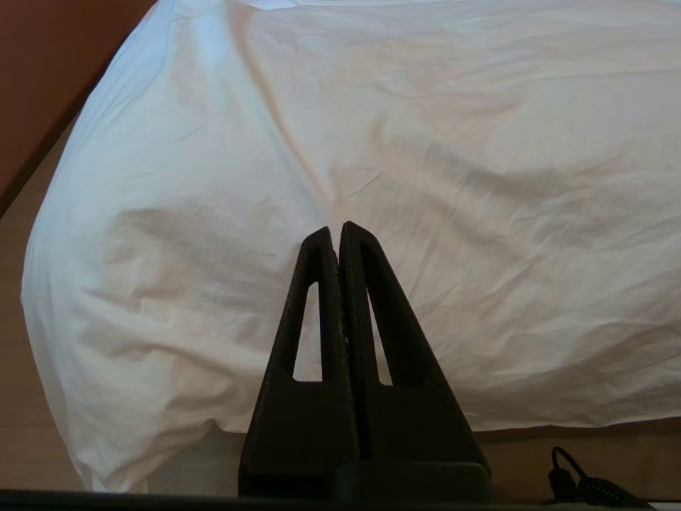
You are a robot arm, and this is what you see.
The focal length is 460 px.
Camera-to-pixel (123,257) range? I need it in metres. Use a full sentence.
Relative to the camera, pixel (123,257) sits at a depth of 0.359 metres.

Which one's further back, pixel (110,453) or pixel (459,20)? Use a full sentence.
Out of pixel (110,453) and pixel (459,20), the one further from the camera is pixel (459,20).

Camera distance of pixel (86,201)? I need it in metres. Use a full sentence.
Relative to the camera, pixel (86,201) sits at a depth of 0.377 metres.

Order pixel (638,464) and pixel (376,206) by distance to the camera: which is closest? Use a full sentence.
Looking at pixel (638,464) and pixel (376,206), the camera sits closer to pixel (376,206).

depth of pixel (221,395)
I need it in metres. Use a full sentence.
As far as I can tell, pixel (221,395) is 0.369 metres from the camera.

distance from pixel (376,206) to pixel (86,201)? I need it in metres. Tell me briefly.
From pixel (376,206) to pixel (86,201) it is 0.244 metres.

